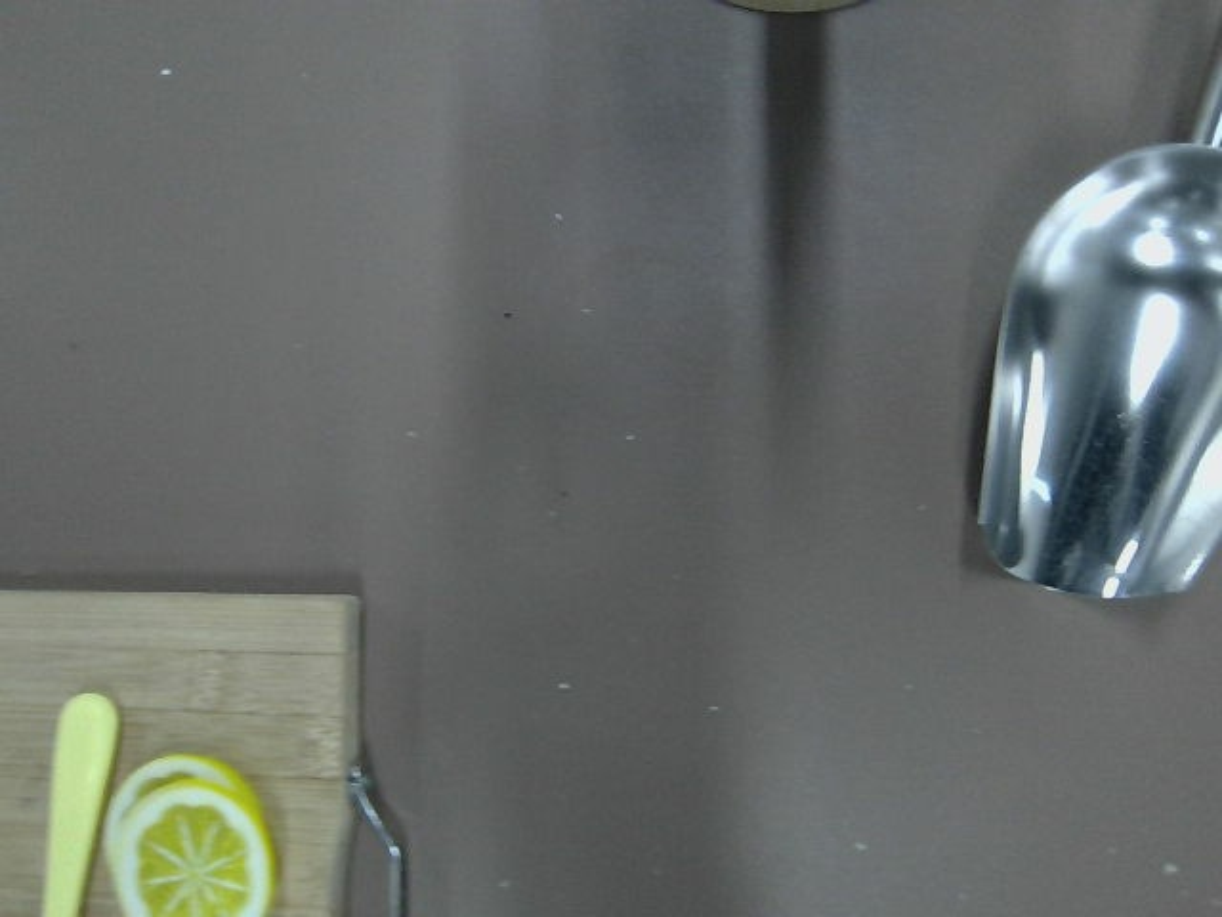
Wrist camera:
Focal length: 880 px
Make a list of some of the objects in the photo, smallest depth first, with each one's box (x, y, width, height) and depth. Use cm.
- metal scoop: [980, 42, 242, 556], 29.4 cm
- lemon slice: [111, 778, 164, 139], 30.9 cm
- lemon slice: [103, 753, 157, 105], 32.1 cm
- yellow knife: [42, 693, 76, 224], 32.7 cm
- wooden cutting board: [0, 590, 359, 327], 32.7 cm

